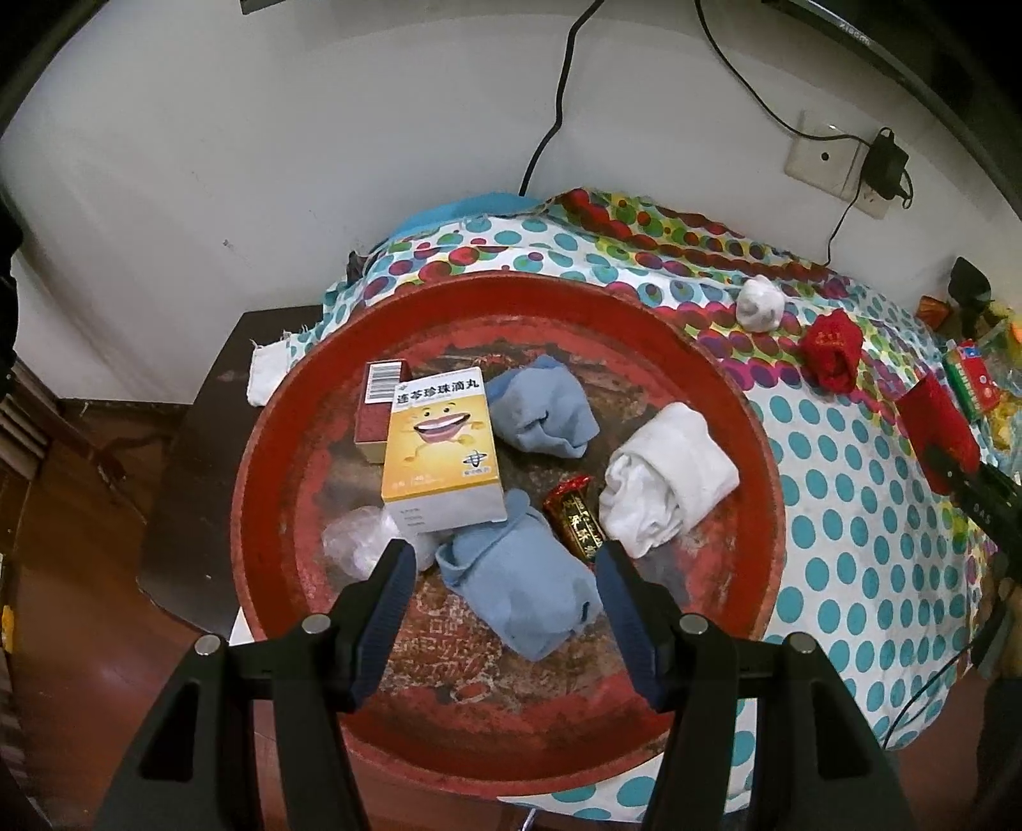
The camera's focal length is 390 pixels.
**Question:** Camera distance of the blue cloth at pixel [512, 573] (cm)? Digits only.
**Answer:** 17.3

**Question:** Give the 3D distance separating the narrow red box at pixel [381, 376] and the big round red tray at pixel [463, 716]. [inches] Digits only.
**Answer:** 8.2

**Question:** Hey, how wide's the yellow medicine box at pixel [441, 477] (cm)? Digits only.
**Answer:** 5.1

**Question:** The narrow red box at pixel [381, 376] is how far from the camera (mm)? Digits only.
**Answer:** 243

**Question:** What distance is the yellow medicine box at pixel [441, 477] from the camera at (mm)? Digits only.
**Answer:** 162

